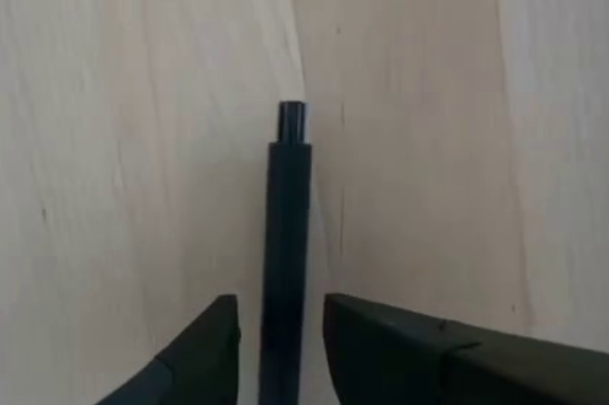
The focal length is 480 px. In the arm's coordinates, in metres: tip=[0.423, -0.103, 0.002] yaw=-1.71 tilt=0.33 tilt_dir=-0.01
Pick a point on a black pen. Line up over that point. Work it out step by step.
Black pen: at (284, 281)
Spot straight below the gripper: (282, 311)
Error right in the image: about 0.001 m
Error up in the image: about 0.007 m
Image right, in the arm's axes = (cos(yaw), sin(yaw)) = (cos(-1.71), sin(-1.71)) = (-0.139, -0.990)
Image up, in the arm's axes = (-sin(yaw), cos(yaw)) = (0.990, -0.139)
Move = error right * image right + error up * image up = 0.001 * (-0.139, -0.990) + 0.007 * (0.990, -0.139) = (0.007, -0.002) m
Goal = tip + move = (0.423, -0.103) + (0.007, -0.002) = (0.430, -0.105) m
Length of the move = sqrt(0.007^2 + (-0.002)^2) = 0.007 m
Lined up to begin with (within 0.02 m)? 0.007 < 0.02, so yes
